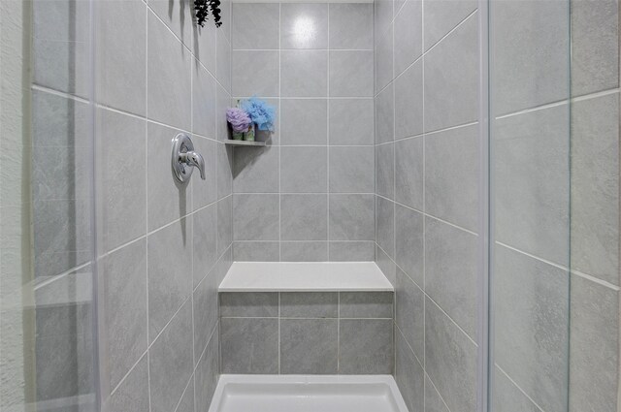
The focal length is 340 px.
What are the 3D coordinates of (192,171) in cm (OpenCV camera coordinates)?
(-38, -11, 110)

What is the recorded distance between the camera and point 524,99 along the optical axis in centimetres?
45

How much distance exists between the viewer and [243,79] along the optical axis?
1.97 metres

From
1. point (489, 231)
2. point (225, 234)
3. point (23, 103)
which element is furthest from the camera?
point (225, 234)

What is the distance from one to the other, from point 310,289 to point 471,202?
0.95m

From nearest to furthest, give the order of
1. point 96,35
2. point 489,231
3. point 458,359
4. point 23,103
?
point 23,103 < point 96,35 < point 489,231 < point 458,359

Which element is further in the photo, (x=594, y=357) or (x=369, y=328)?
(x=369, y=328)

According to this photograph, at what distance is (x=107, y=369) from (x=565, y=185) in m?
0.66

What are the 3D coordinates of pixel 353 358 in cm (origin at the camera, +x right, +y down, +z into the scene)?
(21, 73, 165)

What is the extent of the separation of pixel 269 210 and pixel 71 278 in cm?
162

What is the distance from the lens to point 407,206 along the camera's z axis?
54.3 inches

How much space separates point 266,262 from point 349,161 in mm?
768

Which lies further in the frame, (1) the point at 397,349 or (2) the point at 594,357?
(1) the point at 397,349

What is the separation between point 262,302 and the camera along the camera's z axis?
1.63 meters

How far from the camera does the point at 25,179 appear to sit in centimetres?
32

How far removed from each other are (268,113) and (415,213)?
101 cm

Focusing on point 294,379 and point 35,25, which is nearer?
point 35,25

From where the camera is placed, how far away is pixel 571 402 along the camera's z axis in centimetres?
50

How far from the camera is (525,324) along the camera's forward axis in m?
0.45

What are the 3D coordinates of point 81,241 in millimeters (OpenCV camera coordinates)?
(-276, 43, 413)

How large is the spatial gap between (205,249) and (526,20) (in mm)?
1189

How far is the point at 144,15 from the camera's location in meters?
0.78

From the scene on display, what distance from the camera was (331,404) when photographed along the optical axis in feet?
5.04
